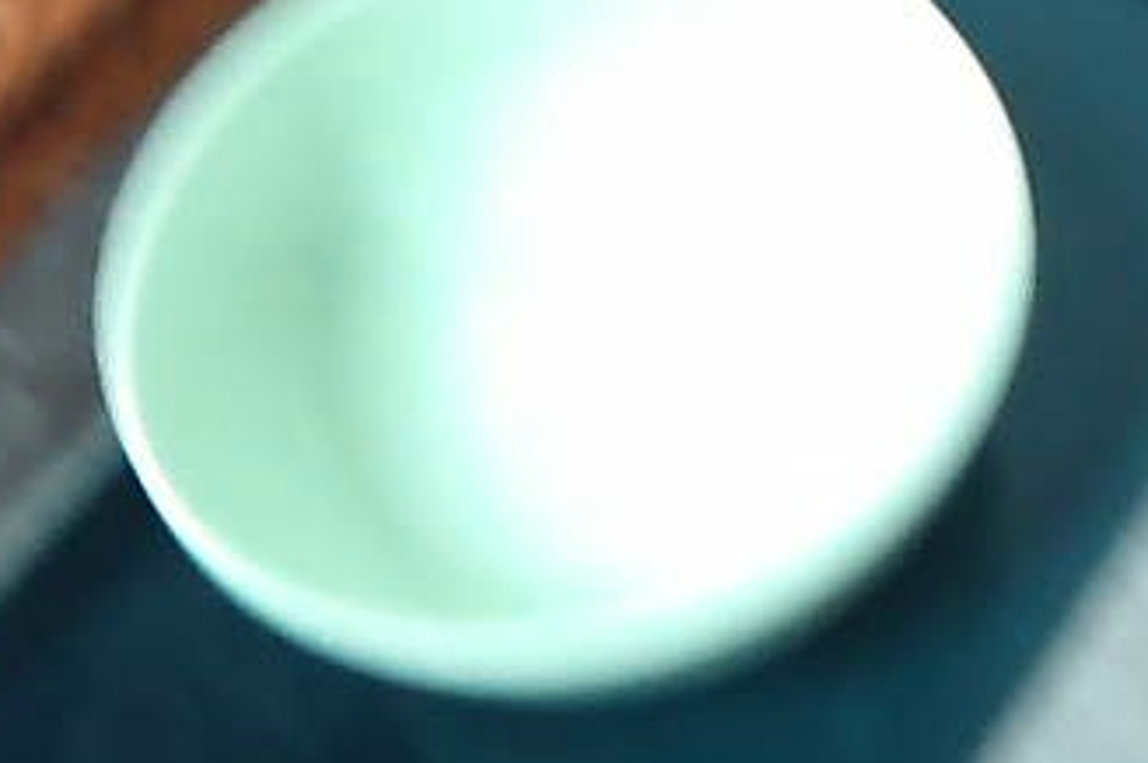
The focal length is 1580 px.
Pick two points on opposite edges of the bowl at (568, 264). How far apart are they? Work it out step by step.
True size ≈ 13.2 cm
Opposite edges: (160, 509), (982, 71)
Size in pixels = √((982 - 160)² + (509 - 71)²) = 931 px
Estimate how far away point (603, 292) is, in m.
0.277
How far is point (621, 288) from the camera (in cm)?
27.7
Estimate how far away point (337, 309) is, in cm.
26.4
